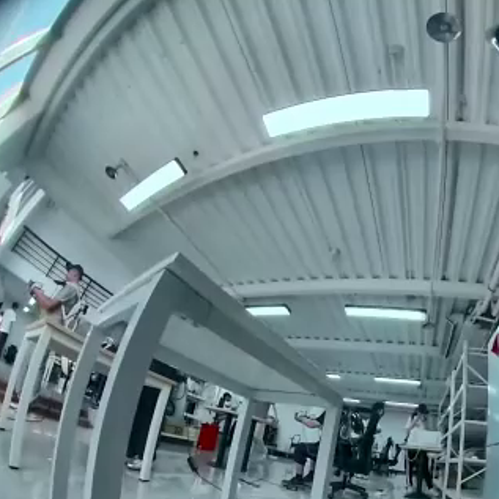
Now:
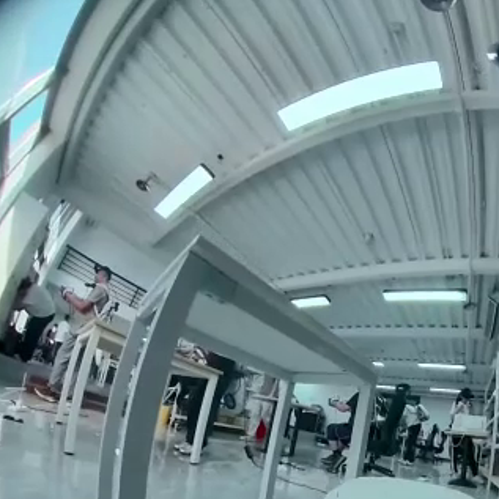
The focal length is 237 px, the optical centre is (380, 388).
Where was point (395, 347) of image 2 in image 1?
[353, 360]
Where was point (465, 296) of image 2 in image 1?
[424, 316]
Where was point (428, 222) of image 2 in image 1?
[395, 243]
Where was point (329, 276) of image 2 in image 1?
[291, 286]
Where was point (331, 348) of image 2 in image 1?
[299, 370]
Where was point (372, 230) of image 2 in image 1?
[339, 245]
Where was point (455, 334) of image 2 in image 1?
[412, 351]
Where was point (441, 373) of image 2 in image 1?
[397, 388]
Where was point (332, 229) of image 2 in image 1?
[300, 239]
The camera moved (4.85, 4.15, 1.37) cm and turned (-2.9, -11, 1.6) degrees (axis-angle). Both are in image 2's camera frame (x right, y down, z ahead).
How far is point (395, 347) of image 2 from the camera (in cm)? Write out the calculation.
Same point in image 1: (353, 360)
Lens distortion: small
Without the rotation = (353, 360) rotated by (2.9, 11, -1.6) degrees = (398, 348)
Disparity in x = 398 - 395 = 3 px, too small to triangulate
Estimated depth: about 492.3 cm
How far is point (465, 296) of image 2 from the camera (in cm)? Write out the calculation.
Same point in image 1: (424, 316)
Lens distortion: too large to triangulate
Estimated depth: about 294.3 cm
